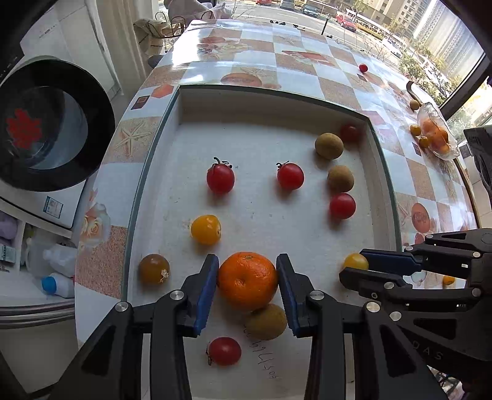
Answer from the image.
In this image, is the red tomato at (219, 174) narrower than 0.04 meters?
Yes.

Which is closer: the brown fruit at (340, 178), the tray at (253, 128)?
The brown fruit.

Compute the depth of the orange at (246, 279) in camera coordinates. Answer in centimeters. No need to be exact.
10 centimeters.

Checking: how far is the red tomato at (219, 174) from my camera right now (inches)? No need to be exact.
5 inches.

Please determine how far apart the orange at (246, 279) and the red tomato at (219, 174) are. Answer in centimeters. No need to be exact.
8 centimeters.

